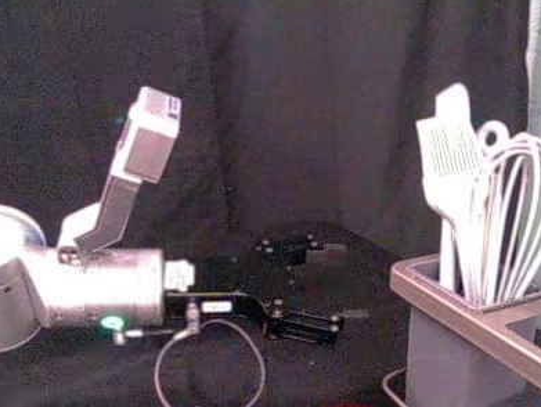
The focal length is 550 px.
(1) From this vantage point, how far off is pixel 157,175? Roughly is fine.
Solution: 13 in
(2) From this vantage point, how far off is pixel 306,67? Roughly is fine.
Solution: 33 in
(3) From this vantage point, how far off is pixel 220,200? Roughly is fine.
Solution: 34 in
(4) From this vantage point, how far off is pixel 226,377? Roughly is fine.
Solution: 19 in
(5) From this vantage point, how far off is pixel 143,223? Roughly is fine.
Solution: 32 in
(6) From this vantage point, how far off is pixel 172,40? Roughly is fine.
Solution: 30 in
